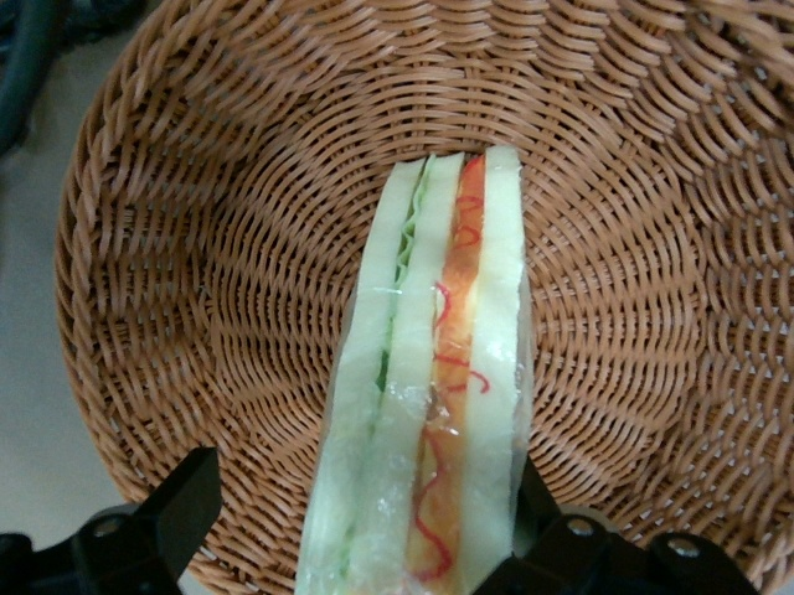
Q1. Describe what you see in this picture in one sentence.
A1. A sandwich in clear wrapping, with green and orange fillings between white layers, is seen over a brown woven basket, with black gripper fingers at the bottom of the view.

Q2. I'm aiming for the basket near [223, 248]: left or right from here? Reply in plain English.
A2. The basket near [223, 248]? left.

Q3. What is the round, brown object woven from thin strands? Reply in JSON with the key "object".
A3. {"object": "wicker basket"}

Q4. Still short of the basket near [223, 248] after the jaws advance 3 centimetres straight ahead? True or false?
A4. True.

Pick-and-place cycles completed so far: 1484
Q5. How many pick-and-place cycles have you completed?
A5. 1484 cycles

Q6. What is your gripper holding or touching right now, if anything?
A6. The gripper appears to be holding or touching a plastic-wrapped sandwich.

